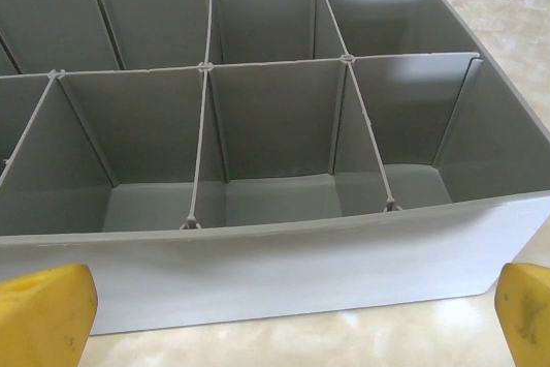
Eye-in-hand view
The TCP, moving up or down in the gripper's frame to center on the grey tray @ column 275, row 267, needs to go 1.0 inches down.
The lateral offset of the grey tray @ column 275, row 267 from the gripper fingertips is 0.3 inches to the left.
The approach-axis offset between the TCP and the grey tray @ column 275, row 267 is 1.3 inches.
